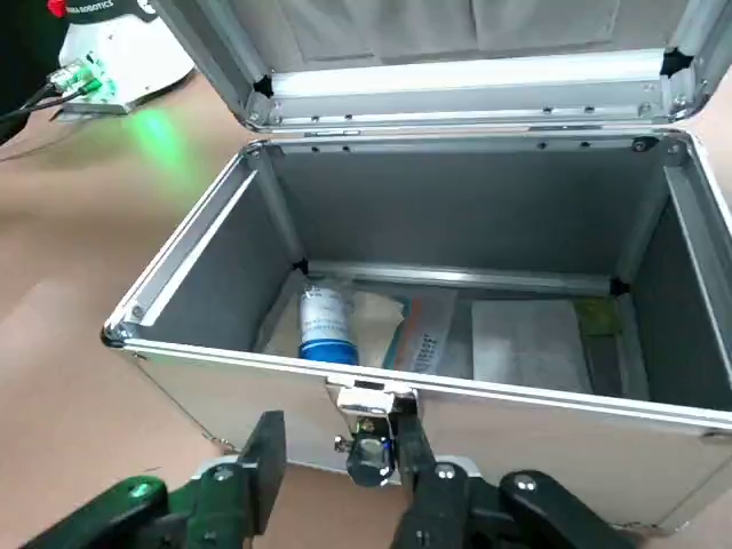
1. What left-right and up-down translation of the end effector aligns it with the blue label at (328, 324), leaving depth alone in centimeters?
Left 1.5 centimetres, up 1.3 centimetres
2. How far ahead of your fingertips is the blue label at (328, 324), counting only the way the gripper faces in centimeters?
11.2 centimetres
